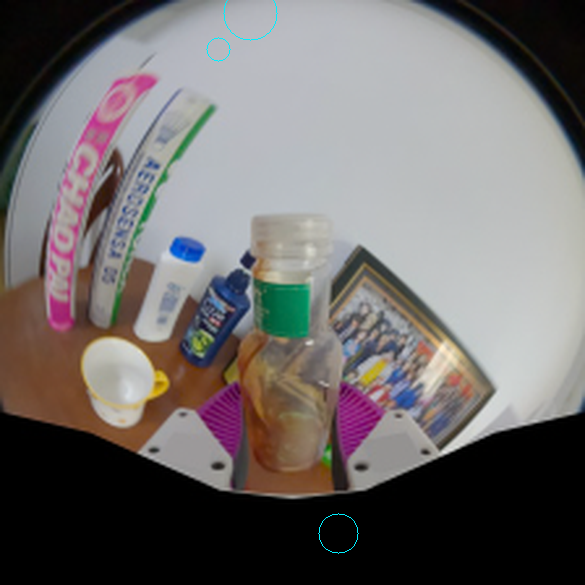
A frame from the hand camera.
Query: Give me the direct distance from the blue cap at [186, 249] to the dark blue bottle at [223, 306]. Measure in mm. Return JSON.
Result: {"estimate_mm": 101}
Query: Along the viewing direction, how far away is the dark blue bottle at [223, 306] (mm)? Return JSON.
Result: {"estimate_mm": 331}
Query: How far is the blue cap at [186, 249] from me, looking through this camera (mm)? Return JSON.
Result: {"estimate_mm": 294}
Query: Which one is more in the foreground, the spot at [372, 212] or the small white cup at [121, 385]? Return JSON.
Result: {"estimate": "small white cup at [121, 385]"}
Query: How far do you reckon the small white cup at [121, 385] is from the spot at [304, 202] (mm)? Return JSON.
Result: {"estimate_mm": 465}
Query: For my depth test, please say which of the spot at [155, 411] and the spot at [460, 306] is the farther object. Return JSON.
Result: {"estimate": "spot at [460, 306]"}
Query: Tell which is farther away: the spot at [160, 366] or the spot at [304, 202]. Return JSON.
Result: {"estimate": "spot at [304, 202]"}
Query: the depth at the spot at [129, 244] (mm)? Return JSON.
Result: {"estimate_mm": 243}
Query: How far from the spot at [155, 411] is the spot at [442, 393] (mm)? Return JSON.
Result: {"estimate_mm": 604}
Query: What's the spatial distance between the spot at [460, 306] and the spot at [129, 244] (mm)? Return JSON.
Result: {"estimate_mm": 666}
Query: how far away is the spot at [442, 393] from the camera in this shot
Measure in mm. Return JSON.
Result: {"estimate_mm": 432}
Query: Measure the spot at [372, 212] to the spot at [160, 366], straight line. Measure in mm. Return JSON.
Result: {"estimate_mm": 499}
